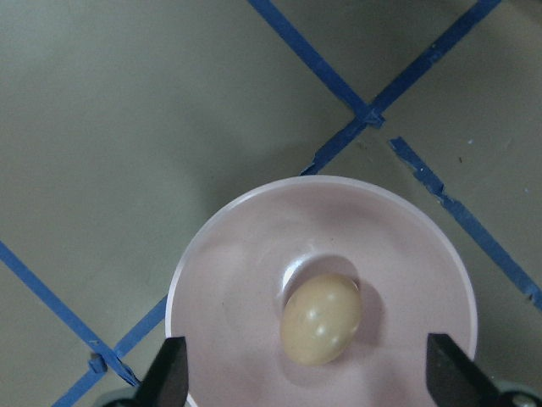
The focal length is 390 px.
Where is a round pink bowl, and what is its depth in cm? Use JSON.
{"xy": [294, 229], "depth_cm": 24.1}
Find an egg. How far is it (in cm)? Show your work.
Location: (320, 320)
Edge pixels: (321, 275), (321, 364)
Apparent size = 364 − 275 = 89 px
True size ≈ 5.2 cm
Distance = focal length × true size / apparent size = 390 × 5.2 / 89 = 22.8 cm
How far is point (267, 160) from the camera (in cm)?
24.9
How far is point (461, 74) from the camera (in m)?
0.24
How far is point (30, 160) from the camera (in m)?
0.26
